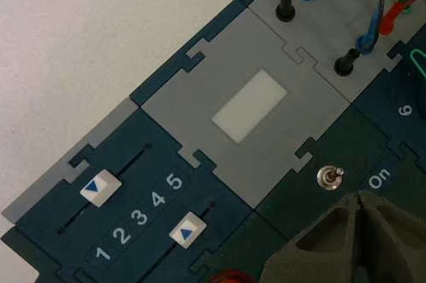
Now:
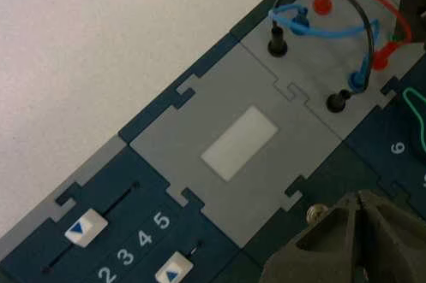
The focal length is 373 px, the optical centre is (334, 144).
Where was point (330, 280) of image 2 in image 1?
on the gripper
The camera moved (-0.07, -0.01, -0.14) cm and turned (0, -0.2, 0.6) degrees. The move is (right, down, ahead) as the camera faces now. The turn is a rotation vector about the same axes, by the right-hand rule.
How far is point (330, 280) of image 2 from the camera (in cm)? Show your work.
In image 1: it moves with the camera, so can't triangulate
Estimated depth ≈ 7.6 cm
